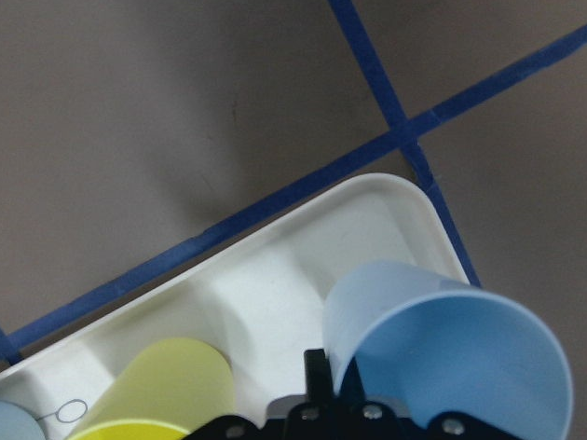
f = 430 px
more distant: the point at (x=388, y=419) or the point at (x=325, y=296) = the point at (x=325, y=296)
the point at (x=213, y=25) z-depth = 20.3 centimetres
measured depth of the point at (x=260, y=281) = 22.8 centimetres
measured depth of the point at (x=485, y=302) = 17.6 centimetres
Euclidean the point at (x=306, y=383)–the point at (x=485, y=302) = 8.8 centimetres
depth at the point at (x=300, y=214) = 21.9 centimetres
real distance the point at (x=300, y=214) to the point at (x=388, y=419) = 12.3 centimetres
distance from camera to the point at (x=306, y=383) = 13.4 centimetres
